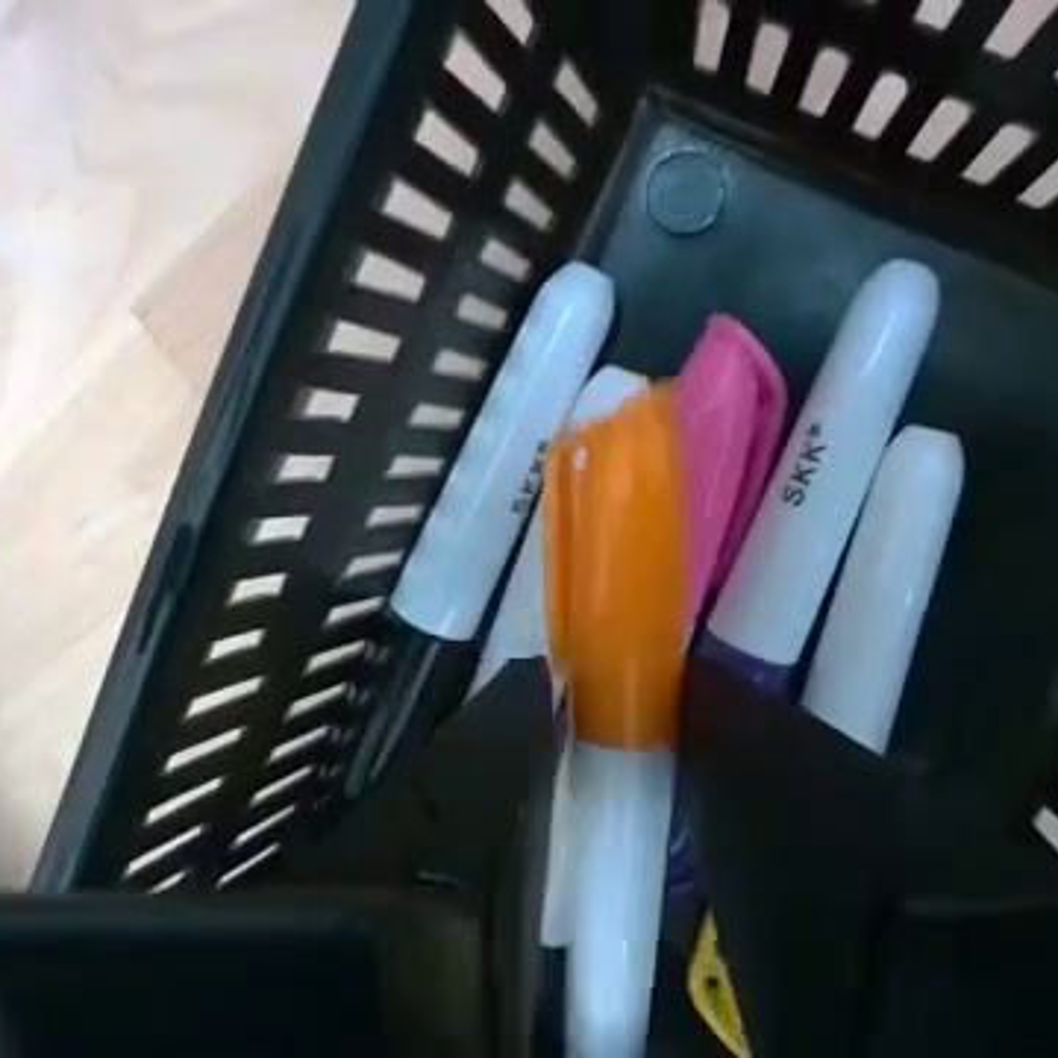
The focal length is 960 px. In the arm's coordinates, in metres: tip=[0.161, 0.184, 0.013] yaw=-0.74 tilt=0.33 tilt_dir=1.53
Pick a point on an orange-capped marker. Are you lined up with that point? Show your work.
Orange-capped marker: pixel (615, 662)
Where the gripper would land: (623, 704)
Gap right in the picture ≈ 0.001 m
Gap up in the picture ≈ 0.008 m
Picture right, in the arm's axes = (cos(yaw), sin(yaw)) = (cos(-0.74), sin(-0.74)) = (0.738, -0.674)
Picture up, in the arm's axes = (-sin(yaw), cos(yaw)) = (0.674, 0.738)
Move = gap right · picture right + gap up · picture up = 0.001 · (0.738, -0.674) + 0.008 · (0.674, 0.738) = (0.006, 0.005) m
Goal = tip + move = (0.161, 0.184) + (0.006, 0.005) = (0.167, 0.189) m
Distance to move = √(0.006² + 0.005²) = 0.008 m
Lined up (within 0.02 m)? 0.008 < 0.02, so yes
